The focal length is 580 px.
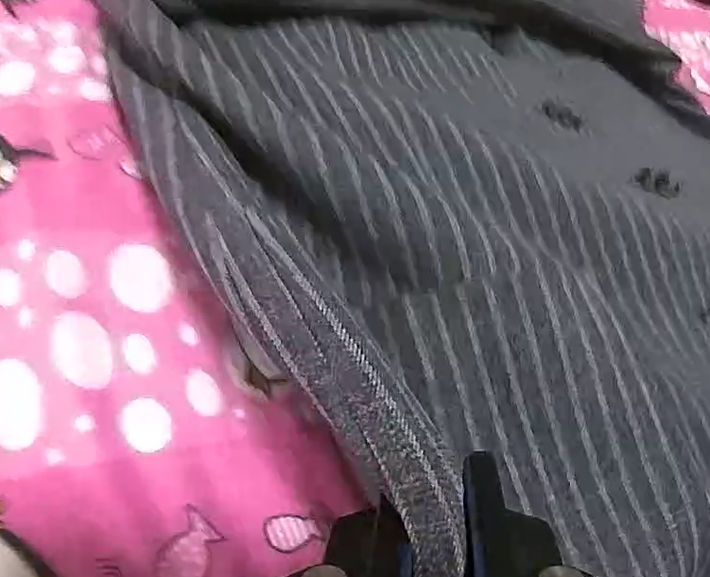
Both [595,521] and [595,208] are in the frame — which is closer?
[595,521]

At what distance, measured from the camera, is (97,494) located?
0.118m

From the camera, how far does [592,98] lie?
0.310 metres

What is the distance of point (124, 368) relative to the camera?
0.139 meters

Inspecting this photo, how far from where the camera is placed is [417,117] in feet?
0.693

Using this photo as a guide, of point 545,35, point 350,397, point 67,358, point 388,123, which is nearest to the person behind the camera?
point 350,397

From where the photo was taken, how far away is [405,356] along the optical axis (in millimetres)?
159

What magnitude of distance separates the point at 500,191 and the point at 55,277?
0.146 m

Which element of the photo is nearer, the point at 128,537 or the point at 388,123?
the point at 128,537

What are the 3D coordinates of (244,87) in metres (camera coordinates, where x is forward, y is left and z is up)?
(0.185, 0.038, 0.067)

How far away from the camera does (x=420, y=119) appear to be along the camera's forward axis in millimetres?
211

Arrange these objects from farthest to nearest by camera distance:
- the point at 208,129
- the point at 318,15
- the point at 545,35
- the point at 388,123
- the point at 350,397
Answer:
the point at 545,35 → the point at 318,15 → the point at 388,123 → the point at 208,129 → the point at 350,397

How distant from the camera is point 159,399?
0.137 m

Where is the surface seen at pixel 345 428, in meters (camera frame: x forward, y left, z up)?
(0.108, 0.002, -0.026)

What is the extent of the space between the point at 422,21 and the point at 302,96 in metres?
0.110

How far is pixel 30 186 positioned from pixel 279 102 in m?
0.095

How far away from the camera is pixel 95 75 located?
205 millimetres

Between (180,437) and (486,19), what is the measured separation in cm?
27.1

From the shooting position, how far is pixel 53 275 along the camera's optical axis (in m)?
0.148

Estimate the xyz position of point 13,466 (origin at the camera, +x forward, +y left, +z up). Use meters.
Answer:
(0.114, 0.081, -0.039)

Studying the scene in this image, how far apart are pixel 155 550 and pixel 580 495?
113 millimetres

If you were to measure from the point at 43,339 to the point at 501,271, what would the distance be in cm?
13.1

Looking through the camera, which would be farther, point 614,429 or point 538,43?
point 538,43
